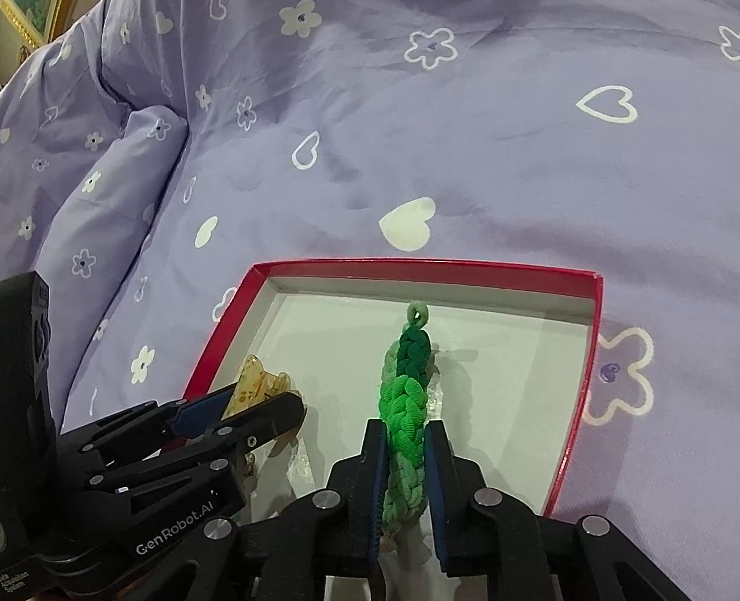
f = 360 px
Which would the camera see as farther away: the purple bedspread at column 450, row 144 or the point at column 242, row 403?
[A] the point at column 242, row 403 [B] the purple bedspread at column 450, row 144
B
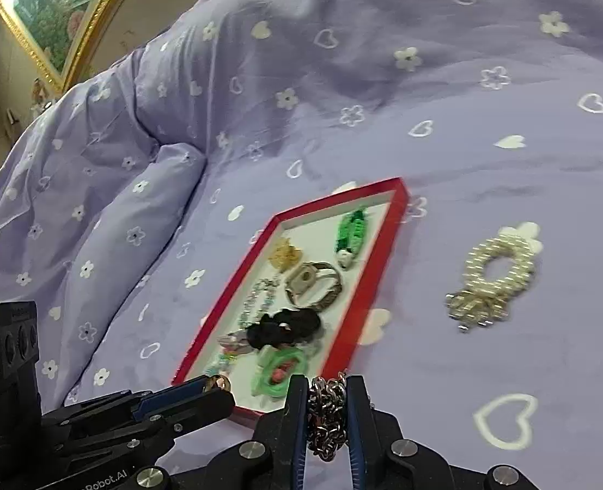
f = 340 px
Which would the camera see as farther away: the point at column 432, row 165 or the point at column 486, row 417?
[A] the point at column 486, row 417 [B] the point at column 432, row 165
B
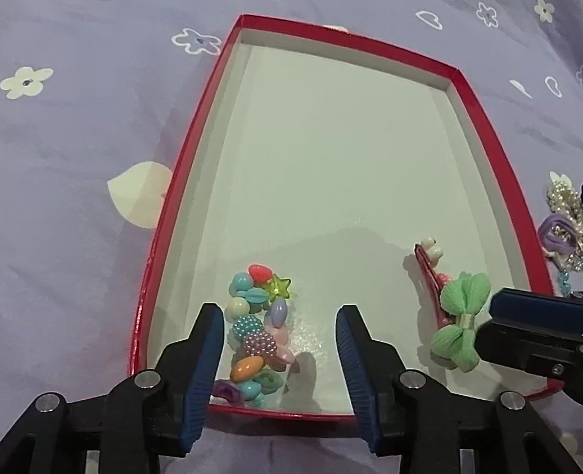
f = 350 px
Which would the camera see as farther away: the point at column 51, row 309 or the shallow red-rimmed tray at column 492, row 149?
[A] the shallow red-rimmed tray at column 492, row 149 [B] the point at column 51, row 309
A
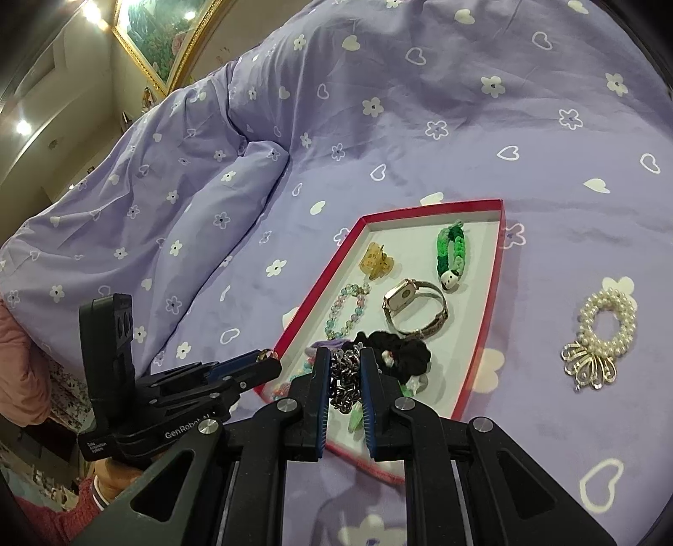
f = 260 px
Which would the camera see as farther away: the red-rimmed tray at column 495, row 261 or the point at column 193, row 231?
[A] the red-rimmed tray at column 495, row 261 [B] the point at column 193, row 231
B
